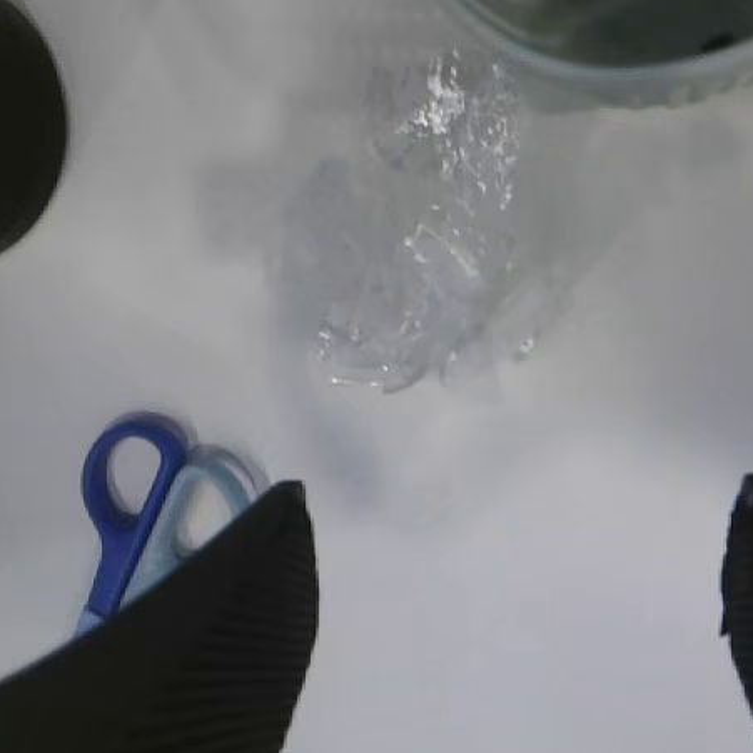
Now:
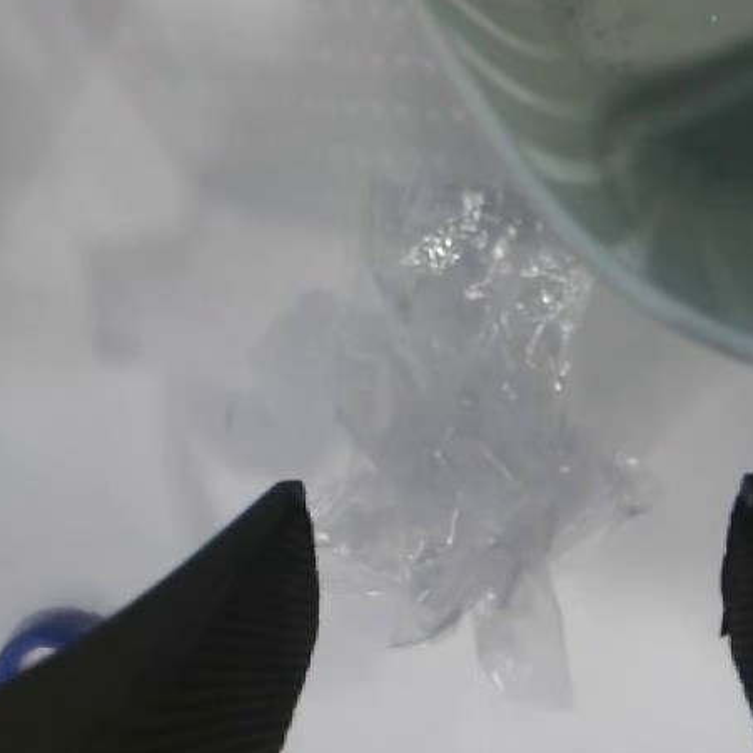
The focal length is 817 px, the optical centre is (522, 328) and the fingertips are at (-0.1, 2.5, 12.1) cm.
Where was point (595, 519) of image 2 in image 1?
[531, 299]
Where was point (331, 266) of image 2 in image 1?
[342, 137]
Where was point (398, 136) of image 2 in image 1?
[391, 34]
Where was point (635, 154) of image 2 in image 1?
[570, 35]
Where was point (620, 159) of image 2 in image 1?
[557, 37]
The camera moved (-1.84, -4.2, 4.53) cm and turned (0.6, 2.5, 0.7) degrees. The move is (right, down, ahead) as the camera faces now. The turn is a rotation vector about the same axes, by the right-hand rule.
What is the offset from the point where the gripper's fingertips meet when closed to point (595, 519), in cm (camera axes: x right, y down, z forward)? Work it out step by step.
Match in image 1: (531, 299)
Lens distortion: small
Without the rotation = (531, 299) rotated by (-0.6, -2.5, -0.7) degrees = (495, 308)
Shift in y = 308 - 519 = -211 px
Pixels from centre = 308 - 328 = -20 px
Depth = (focal length * move down - pixels from centre * move ahead) / shift = (817 * (-4.2) - (-20) * 4.53) / (-211) = (-3431.4 - (-90.6)) / (-211) = -3340.8 / (-211) = 15.8 cm
Right of the camera = (x - centre x) * depth / focal length = (595 - 522) * 15.8 / 817 = 1.4 cm
Down from the camera = (y - centre y) * depth / focal length = (519 - 328) * 15.8 / 817 = 3.7 cm
From the fingertips = (right, down, depth) - fingertips = (1.4, 3.7, 15.8) - (-0.1, 2.5, 12.1) = (1.5, 1.2, 3.7) cm
Would the fingertips close on that exact spot? no
